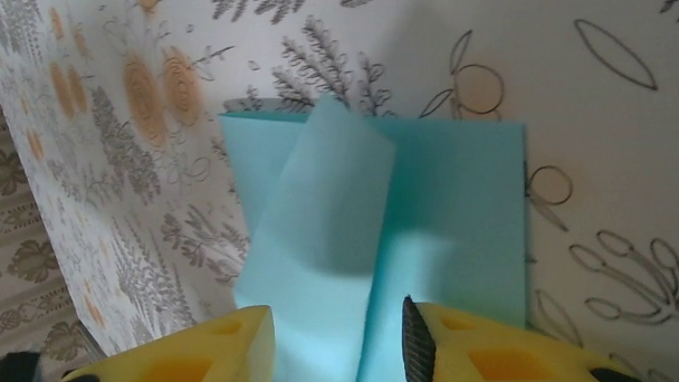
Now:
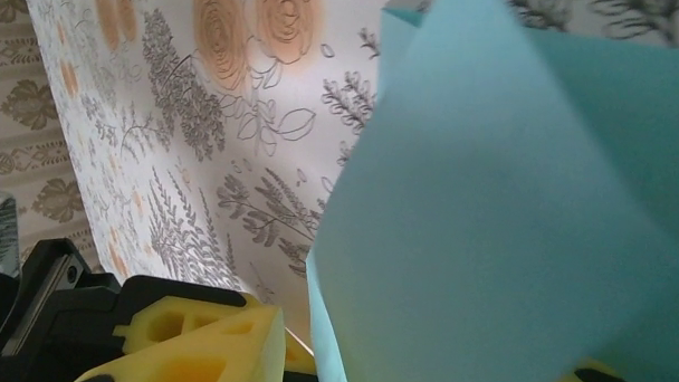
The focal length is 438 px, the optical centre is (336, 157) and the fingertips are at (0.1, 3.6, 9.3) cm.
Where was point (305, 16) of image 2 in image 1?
[192, 93]
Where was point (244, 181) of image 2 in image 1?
[176, 217]
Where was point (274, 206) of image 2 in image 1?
[198, 233]
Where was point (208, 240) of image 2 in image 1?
[161, 272]
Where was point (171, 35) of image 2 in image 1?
[112, 106]
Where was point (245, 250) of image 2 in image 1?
[186, 274]
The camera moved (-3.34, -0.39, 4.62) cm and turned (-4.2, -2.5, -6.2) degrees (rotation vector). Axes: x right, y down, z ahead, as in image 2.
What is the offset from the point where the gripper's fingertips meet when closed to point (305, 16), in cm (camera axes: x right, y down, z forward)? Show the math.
Match in image 1: (192, 93)
Lens distortion: small
Without the rotation = (192, 93) rotated by (4.2, 2.5, 6.2) degrees = (220, 47)
Shift in x = 220 − 305 = -85 px
Pixels from centre = 220 − 336 = -116 px
Depth = (focal length × move right − pixels from centre × move ahead) ÷ shift = (438 × (-3.34) − (-116) × 4.62) ÷ (-85) = (-1462.92 − (-535.92)) ÷ (-85) = -927 ÷ (-85) = 10.9 cm
Right of the camera = (x − centre x) × depth ÷ focal length = (305 − 336) × 10.9 ÷ 438 = -0.8 cm
Down from the camera = (y − centre y) × depth ÷ focal length = (16 − 157) × 10.9 ÷ 438 = -3.5 cm
From the fingertips = (right, down, depth) − fingertips = (-0.8, -3.5, 10.9) − (0.1, 3.6, 9.3) = (-0.9, -7.1, 1.6) cm
Between the fingers? no
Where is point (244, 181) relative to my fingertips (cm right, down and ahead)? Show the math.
Match in image 1: (176, 217)
Lens distortion: small
Without the rotation = (176, 217) rotated by (4.2, 2.5, 6.2) degrees = (194, 168)
Shift in x = 194 − 244 = -50 px
Pixels from centre = 194 − 336 = -142 px
Depth = (focal length × move right − pixels from centre × move ahead) ÷ shift = (438 × (-3.34) − (-142) × 4.62) ÷ (-50) = (-1462.92 − (-656.04)) ÷ (-50) = -806.88 ÷ (-50) = 16.1 cm
Right of the camera = (x − centre x) × depth ÷ focal length = (244 − 336) × 16.1 ÷ 438 = -3.4 cm
Down from the camera = (y − centre y) × depth ÷ focal length = (181 − 157) × 16.1 ÷ 438 = 0.9 cm
From the fingertips = (right, down, depth) − fingertips = (-3.4, 0.9, 16.1) − (0.1, 3.6, 9.3) = (-3.5, -2.7, 6.8) cm
Between the fingers? no
